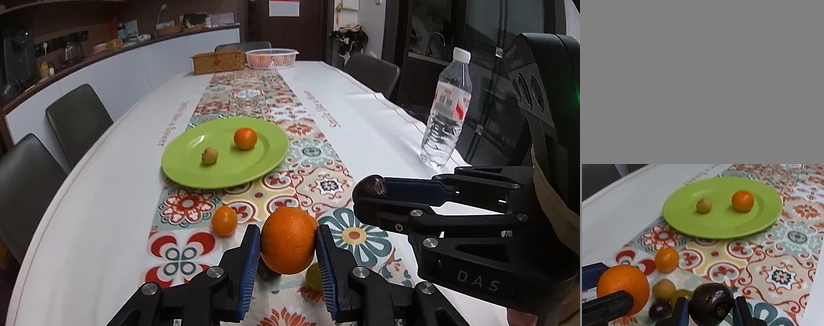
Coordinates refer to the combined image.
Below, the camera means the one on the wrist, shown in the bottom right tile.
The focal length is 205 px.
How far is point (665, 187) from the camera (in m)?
0.492
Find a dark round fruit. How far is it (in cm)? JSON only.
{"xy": [659, 310], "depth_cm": 20.4}
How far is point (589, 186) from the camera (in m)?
0.794
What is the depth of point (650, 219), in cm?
38.4
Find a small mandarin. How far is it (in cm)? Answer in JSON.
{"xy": [666, 260], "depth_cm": 26.1}
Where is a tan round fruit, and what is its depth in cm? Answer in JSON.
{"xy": [664, 288], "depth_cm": 22.3}
